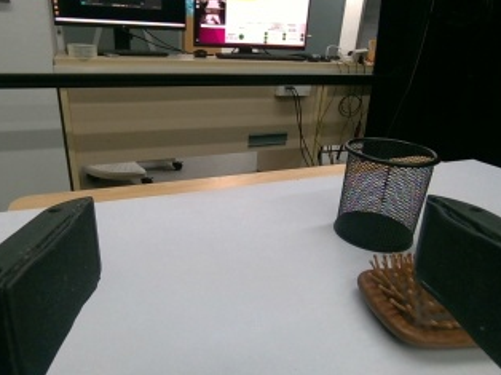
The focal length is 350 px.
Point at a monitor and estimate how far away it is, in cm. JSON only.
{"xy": [248, 24], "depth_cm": 175.0}
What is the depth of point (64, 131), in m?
1.341
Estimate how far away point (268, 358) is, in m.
0.229
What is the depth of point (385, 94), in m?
1.467
